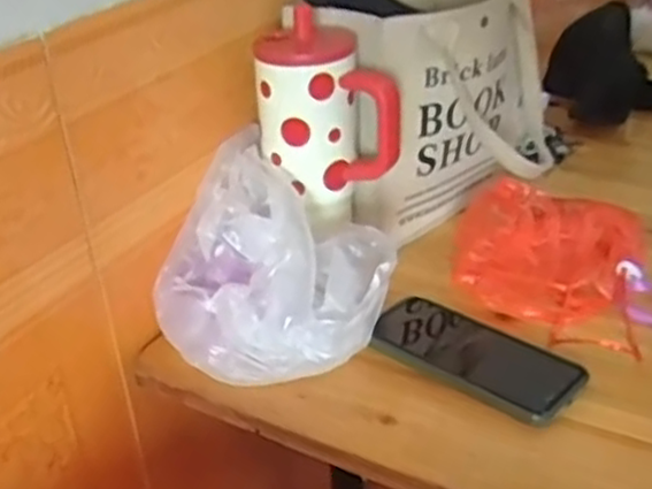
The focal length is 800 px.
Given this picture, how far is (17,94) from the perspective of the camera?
0.524m

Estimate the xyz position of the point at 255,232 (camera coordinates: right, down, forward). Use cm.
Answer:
(-5.8, -0.9, 66.0)

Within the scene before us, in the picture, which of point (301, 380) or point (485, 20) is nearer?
point (301, 380)

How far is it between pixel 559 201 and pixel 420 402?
301 mm

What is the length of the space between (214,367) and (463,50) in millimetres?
355

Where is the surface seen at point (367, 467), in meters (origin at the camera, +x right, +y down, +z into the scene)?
(0.028, 0.155, 0.558)

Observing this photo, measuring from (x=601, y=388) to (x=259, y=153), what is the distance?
1.107ft

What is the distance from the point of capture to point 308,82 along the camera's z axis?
0.651 m

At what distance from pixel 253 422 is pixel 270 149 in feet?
0.778

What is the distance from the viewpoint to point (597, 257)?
74.8 centimetres

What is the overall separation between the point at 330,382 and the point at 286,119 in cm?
22.1

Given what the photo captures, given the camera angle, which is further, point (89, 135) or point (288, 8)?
point (288, 8)

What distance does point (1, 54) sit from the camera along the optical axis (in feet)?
1.668

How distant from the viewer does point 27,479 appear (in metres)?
0.595

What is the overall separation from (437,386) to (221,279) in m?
0.205

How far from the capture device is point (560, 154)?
38.13 inches

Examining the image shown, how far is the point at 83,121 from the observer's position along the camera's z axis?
585 mm

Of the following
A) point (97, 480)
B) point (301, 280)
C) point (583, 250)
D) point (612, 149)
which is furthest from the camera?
point (612, 149)

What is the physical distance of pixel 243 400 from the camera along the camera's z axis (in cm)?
61.3

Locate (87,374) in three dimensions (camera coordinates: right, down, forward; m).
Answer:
(-0.192, 0.105, 0.634)

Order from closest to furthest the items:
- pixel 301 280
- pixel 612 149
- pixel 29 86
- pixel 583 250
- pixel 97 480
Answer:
pixel 29 86, pixel 301 280, pixel 97 480, pixel 583 250, pixel 612 149

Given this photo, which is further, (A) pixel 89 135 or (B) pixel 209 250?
(B) pixel 209 250

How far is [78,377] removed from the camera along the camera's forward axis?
62.4cm
